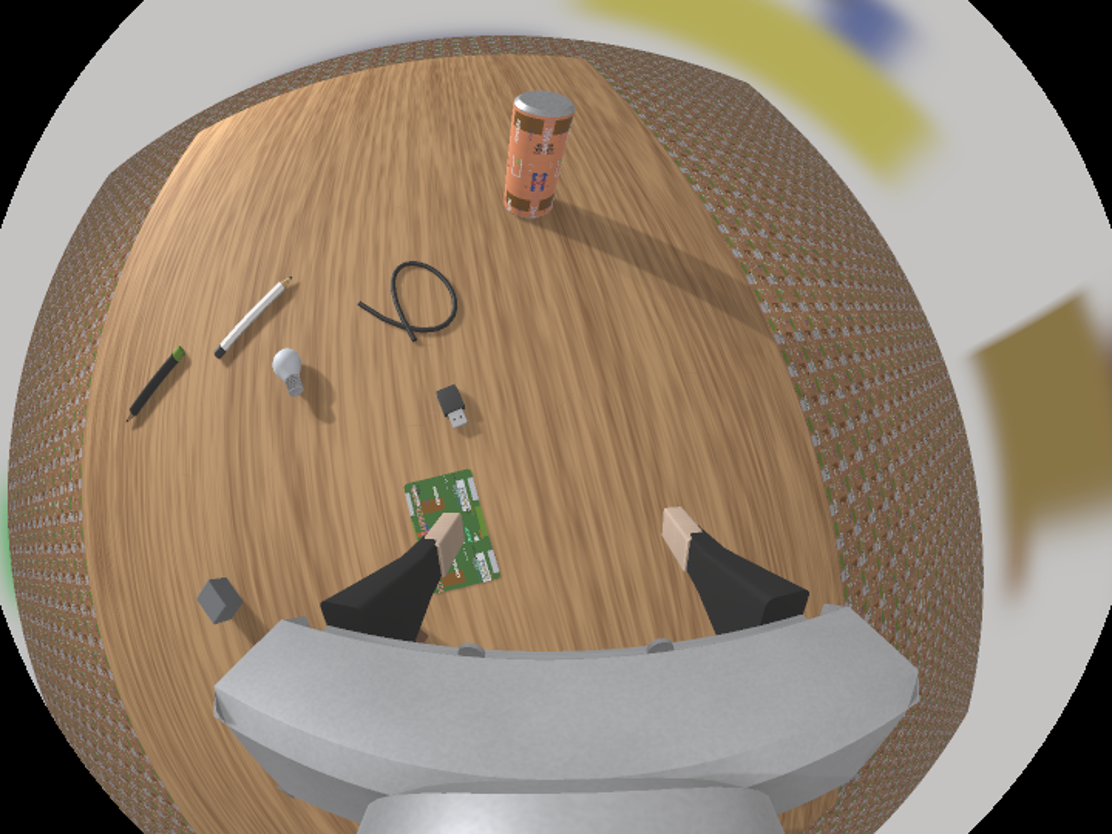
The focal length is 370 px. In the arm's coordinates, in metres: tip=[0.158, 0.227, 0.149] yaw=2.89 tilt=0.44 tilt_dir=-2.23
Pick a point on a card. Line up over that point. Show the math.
Card: at (465, 501)
Where the gripper would land: (529, 523)
Offset right in the image ≈ -0.048 m
Offset up in the image ≈ 0.017 m
Image right, in the arm's axes = (cos(yaw), sin(yaw)) = (cos(2.89), sin(2.89)) = (-0.969, 0.249)
Image up, in the arm's axes = (-sin(yaw), cos(yaw)) = (-0.249, -0.969)
Move = offset right × image right + offset up × image up = -0.048 × (-0.969, 0.249) + 0.017 × (-0.249, -0.969) = (0.042, -0.028) m
New position = tip + move = (0.158, 0.227) + (0.042, -0.028) = (0.200, 0.199) m
Distance to move = √(0.042² + (-0.028)²) = 0.050 m
Lined up already (within 0.02 m)? 0.050 ≥ 0.02, so no
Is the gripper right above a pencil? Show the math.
Pencil: at (250, 317)
Where the gripper would land: (529, 523)
Offset right in the image ≈ -0.280 m
Offset up in the image ≈ 0.174 m
Image right, in the arm's axes = (cos(yaw), sin(yaw)) = (cos(2.89), sin(2.89)) = (-0.969, 0.249)
Image up, in the arm's axes = (-sin(yaw), cos(yaw)) = (-0.249, -0.969)
Move = offset right × image right + offset up × image up = -0.280 × (-0.969, 0.249) + 0.174 × (-0.249, -0.969) = (0.228, -0.238) m
New position = tip + move = (0.158, 0.227) + (0.228, -0.238) = (0.386, -0.011) m
Distance to move = √(0.228² + (-0.238)²) = 0.330 m
Lined up (within 0.02 m)? 0.330 ≥ 0.02, so no
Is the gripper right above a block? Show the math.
Block: at (220, 600)
Where the gripper would land: (529, 523)
Offset right in the image ≈ -0.256 m
Offset up in the image ≈ -0.083 m
Image right, in the arm's axes = (cos(yaw), sin(yaw)) = (cos(2.89), sin(2.89)) = (-0.969, 0.249)
Image up, in the arm's axes = (-sin(yaw), cos(yaw)) = (-0.249, -0.969)
Move = offset right × image right + offset up × image up = -0.256 × (-0.969, 0.249) + (-0.083) × (-0.249, -0.969) = (0.269, 0.017) m
New position = tip + move = (0.158, 0.227) + (0.269, 0.017) = (0.427, 0.244) m
Distance to move = √(0.269² + 0.017²) = 0.270 m
Lined up (within 0.02 m)? 0.270 ≥ 0.02, so no
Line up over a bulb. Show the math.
Bulb: at (289, 369)
Where the gripper would land: (529, 523)
Offset right in the image ≈ -0.203 m
Offset up in the image ≈ 0.112 m
Image right, in the arm's axes = (cos(yaw), sin(yaw)) = (cos(2.89), sin(2.89)) = (-0.969, 0.249)
Image up, in the arm's axes = (-sin(yaw), cos(yaw)) = (-0.249, -0.969)
Move = offset right × image right + offset up × image up = -0.203 × (-0.969, 0.249) + 0.112 × (-0.249, -0.969) = (0.169, -0.159) m
New position = tip + move = (0.158, 0.227) + (0.169, -0.159) = (0.327, 0.068) m
Distance to move = √(0.169² + (-0.159)²) = 0.232 m
Lined up already (within 0.02 m)? 0.232 ≥ 0.02, so no
